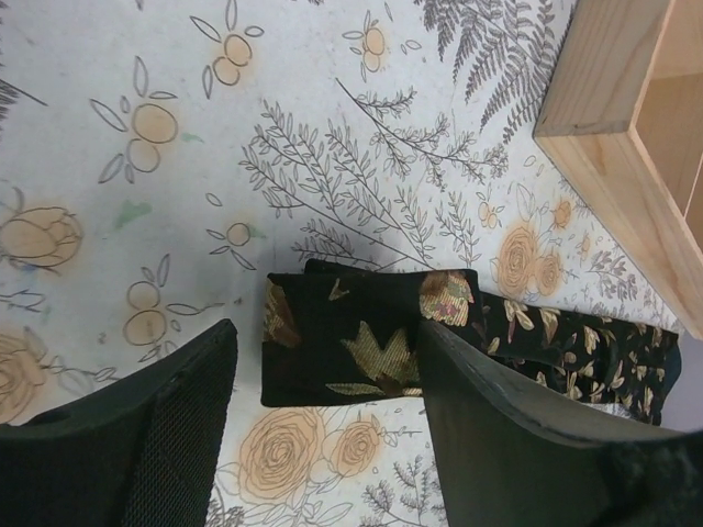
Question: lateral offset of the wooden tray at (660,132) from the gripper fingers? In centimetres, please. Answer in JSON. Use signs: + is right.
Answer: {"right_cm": 22.8}

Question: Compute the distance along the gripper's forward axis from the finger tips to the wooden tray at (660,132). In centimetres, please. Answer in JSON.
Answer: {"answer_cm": 19.9}

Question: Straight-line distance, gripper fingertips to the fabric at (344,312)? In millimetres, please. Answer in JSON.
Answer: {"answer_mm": 9}

